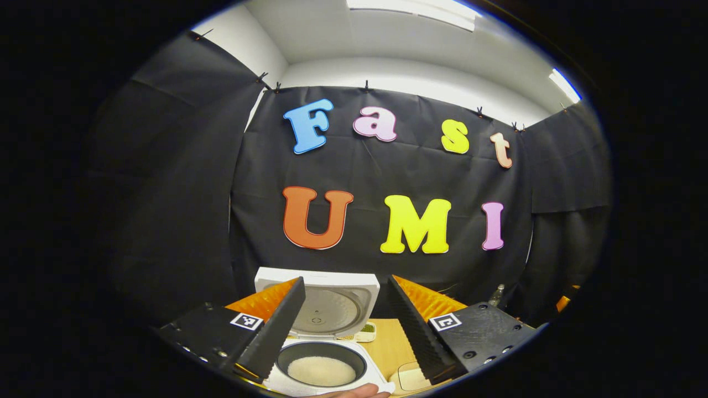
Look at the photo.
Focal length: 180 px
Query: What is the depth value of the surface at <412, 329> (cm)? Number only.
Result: 7.5
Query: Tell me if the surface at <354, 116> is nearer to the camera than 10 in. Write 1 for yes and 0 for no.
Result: 0
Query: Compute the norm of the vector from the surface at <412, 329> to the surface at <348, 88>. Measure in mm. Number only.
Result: 1124
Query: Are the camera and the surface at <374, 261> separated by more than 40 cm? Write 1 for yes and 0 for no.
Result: 1
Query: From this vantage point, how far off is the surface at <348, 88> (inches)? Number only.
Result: 32.4
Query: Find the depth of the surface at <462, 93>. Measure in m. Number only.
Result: 0.895
